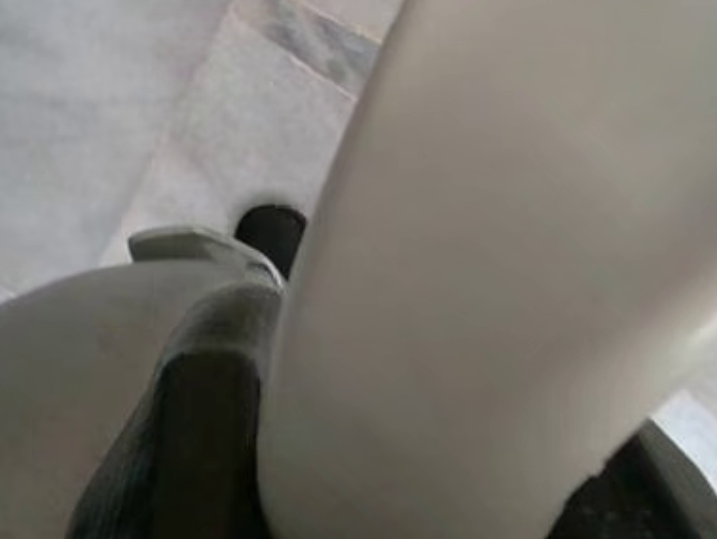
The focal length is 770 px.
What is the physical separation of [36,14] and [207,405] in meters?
0.64

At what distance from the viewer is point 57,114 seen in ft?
2.01

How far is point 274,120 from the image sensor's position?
60.9 cm

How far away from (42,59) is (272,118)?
0.641 feet

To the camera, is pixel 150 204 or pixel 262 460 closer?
pixel 262 460

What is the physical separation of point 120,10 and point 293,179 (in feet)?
0.63

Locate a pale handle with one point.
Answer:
[562,223]

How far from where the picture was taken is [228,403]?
0.06 meters

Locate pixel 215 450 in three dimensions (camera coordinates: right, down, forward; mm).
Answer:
(-11, 14, 57)

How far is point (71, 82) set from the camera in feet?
2.00

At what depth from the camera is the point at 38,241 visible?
62.3cm

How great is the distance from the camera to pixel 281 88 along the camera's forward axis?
606mm

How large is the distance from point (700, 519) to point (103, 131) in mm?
612

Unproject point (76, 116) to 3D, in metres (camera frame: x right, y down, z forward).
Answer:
(-0.230, -0.125, 0.611)

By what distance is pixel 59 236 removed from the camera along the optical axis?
2.041 feet

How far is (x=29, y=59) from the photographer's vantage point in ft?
2.00

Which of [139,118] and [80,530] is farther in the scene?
[139,118]
